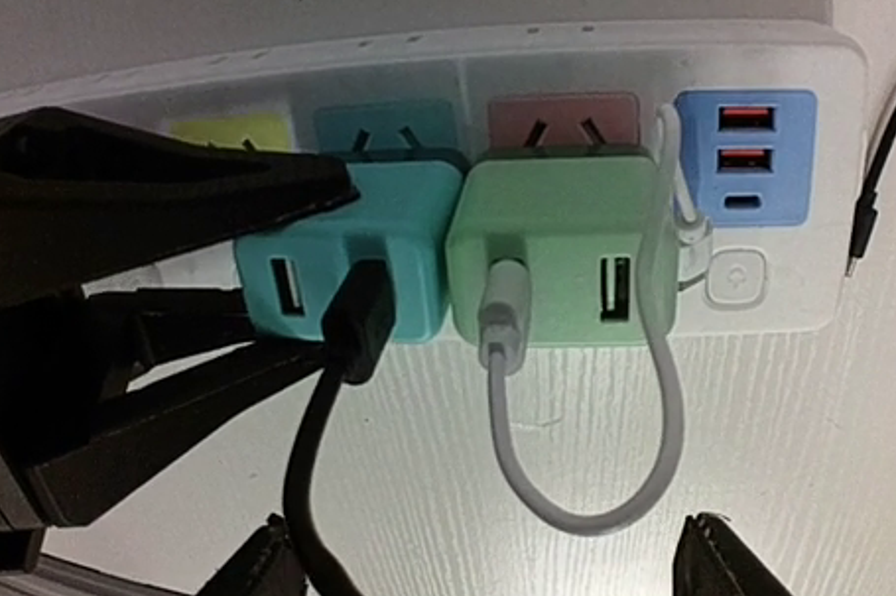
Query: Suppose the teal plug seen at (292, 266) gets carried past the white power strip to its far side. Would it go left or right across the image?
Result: right
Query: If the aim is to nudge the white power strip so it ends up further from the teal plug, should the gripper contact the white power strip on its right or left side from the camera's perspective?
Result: left
